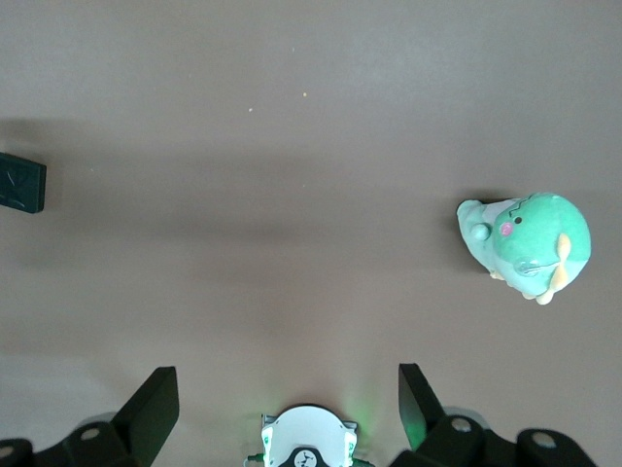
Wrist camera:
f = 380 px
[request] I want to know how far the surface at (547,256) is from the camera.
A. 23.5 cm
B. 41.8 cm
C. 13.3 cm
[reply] B.
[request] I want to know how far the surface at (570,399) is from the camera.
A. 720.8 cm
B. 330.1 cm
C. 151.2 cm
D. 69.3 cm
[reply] D.
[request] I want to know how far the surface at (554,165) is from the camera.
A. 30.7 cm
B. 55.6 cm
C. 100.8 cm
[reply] B.
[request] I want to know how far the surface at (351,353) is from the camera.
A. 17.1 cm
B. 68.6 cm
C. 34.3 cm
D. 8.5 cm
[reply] B.
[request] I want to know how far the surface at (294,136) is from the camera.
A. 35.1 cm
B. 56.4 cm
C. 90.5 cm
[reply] B.
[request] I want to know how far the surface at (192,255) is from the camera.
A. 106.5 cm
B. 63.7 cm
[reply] B.
